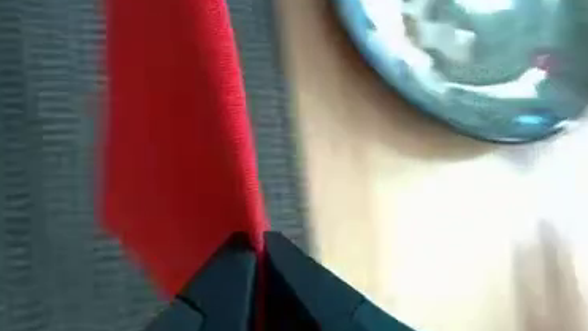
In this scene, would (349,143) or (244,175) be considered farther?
(349,143)

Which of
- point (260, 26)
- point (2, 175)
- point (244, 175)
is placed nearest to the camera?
point (244, 175)

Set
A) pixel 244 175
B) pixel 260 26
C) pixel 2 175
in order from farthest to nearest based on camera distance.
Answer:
1. pixel 260 26
2. pixel 2 175
3. pixel 244 175

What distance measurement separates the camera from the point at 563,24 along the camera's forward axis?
361 mm

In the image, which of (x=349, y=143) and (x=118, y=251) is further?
(x=349, y=143)

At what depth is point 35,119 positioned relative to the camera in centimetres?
22.7

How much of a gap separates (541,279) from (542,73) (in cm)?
12.7

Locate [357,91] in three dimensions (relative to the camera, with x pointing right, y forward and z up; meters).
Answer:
(0.035, 0.302, 0.042)

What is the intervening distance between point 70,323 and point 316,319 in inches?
7.31

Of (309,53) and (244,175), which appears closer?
(244,175)

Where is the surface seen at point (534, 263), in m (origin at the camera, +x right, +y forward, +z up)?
(0.142, 0.329, -0.059)

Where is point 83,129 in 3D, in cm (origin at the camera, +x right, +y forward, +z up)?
(-10.0, 23.5, 1.8)

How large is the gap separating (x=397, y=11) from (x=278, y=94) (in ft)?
0.294

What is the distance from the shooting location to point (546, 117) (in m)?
0.328

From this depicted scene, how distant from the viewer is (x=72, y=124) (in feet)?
0.765

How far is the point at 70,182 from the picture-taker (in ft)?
0.747

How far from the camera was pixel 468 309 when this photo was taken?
30.3cm

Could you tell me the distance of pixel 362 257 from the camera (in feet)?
0.925

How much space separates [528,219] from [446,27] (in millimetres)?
126

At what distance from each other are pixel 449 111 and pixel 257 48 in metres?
0.112

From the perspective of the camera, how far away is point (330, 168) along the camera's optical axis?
0.935 ft

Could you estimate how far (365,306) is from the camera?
74 mm

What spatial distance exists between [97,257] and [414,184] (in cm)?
17.8
